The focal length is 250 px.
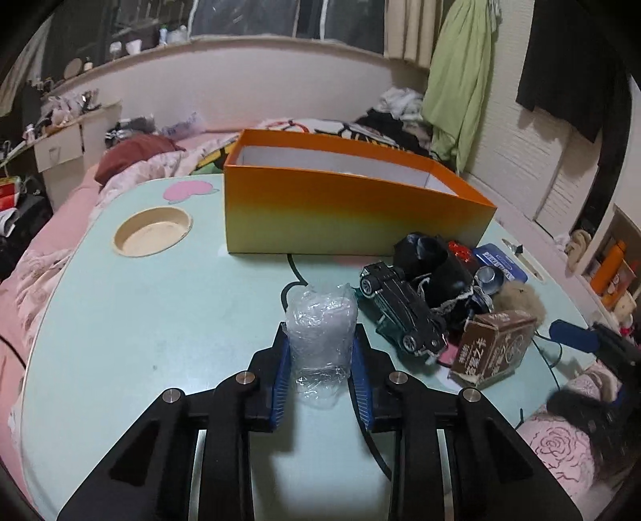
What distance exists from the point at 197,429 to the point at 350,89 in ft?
5.076

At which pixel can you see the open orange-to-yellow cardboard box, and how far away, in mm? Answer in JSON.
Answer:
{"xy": [341, 200], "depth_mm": 150}

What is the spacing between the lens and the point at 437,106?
36.90 inches

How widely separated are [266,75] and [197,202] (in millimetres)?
1256

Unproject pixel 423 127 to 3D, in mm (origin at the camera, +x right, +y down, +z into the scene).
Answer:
(592, -801, 1148)

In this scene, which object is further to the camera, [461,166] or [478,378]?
[461,166]

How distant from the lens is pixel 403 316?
0.412 feet

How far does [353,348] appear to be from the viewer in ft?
0.331

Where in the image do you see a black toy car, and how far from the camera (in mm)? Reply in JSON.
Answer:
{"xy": [405, 313], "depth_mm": 127}

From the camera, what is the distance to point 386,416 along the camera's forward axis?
6.3 cm

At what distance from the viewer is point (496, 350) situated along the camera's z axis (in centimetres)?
10.5

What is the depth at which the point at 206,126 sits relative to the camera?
110.9 centimetres

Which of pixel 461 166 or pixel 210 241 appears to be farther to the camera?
pixel 461 166

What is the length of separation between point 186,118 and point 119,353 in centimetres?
142.1

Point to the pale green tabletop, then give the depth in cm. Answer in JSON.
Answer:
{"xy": [140, 313], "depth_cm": 11.9}

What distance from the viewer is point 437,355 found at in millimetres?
114

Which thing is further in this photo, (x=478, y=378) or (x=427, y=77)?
(x=427, y=77)

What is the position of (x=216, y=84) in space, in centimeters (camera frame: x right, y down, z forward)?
(-54.9, -98.4, 96.7)

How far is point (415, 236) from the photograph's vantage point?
0.145 metres

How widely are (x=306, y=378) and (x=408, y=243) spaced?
0.097 m
